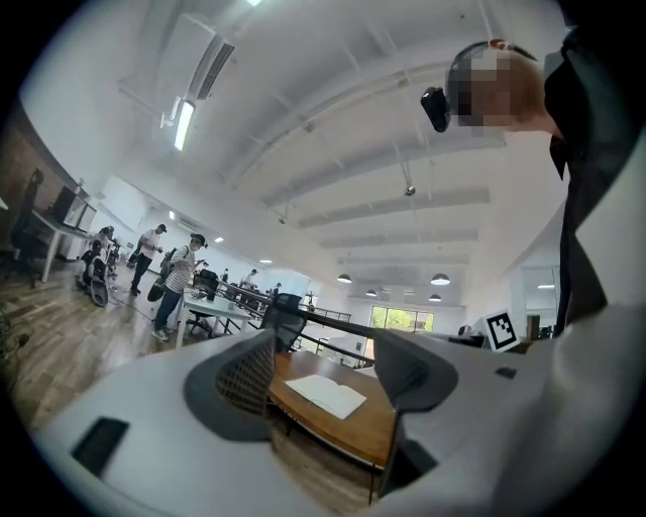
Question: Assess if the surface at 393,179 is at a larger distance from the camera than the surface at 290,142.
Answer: yes

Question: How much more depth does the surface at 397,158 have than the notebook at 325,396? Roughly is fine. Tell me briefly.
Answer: Just about 5 ft.

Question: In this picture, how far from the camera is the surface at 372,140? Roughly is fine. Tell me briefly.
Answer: 7 ft from the camera.

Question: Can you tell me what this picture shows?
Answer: A wide, fisheye view of a bright white office with a wooden table holding an open white book or notebook, people standing on the left, and a person with a blurred face wearing a head-mounted device close by on the right.

